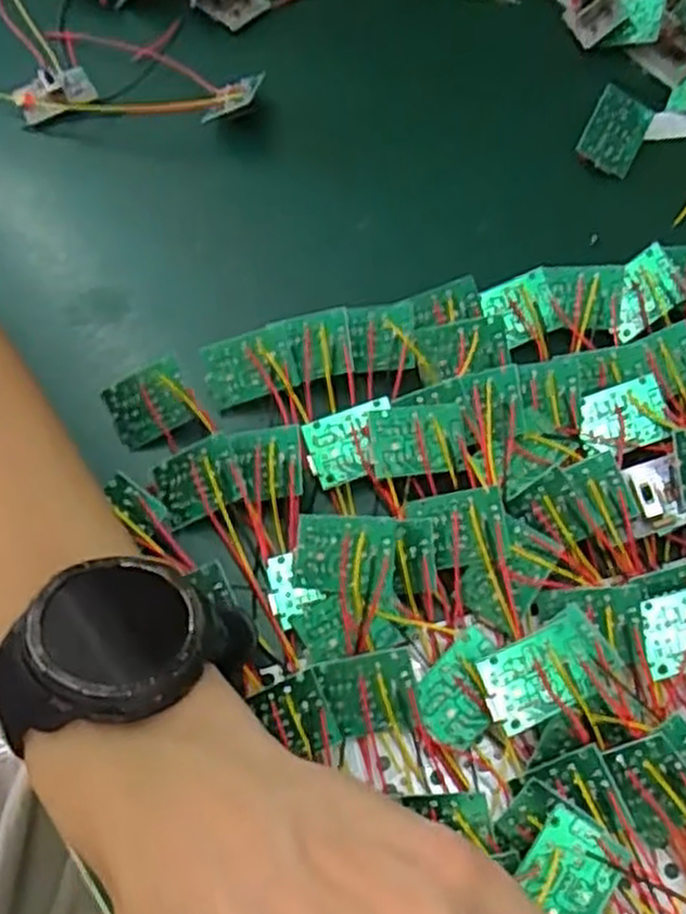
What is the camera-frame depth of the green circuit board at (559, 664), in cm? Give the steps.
Edges: (487, 708), (603, 636)
True size across the view ≈ 4.4 cm
Apparent size = √((603 − 487)² + (708 − 636)²) = 137 px
Focal length ≈ 840 px
Distance from the camera = focal length × true size / apparent size = 840 × 4.4 / 137 = 27.0 cm
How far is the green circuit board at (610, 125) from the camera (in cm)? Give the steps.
Edges: (632, 96), (596, 170)
True size across the view ≈ 3.8 cm
Apparent size = √((632 − 596)² + (170 − 96)²) = 82 px
Distance from the camera = focal length × true size / apparent size = 840 × 3.8 / 82 = 38.9 cm
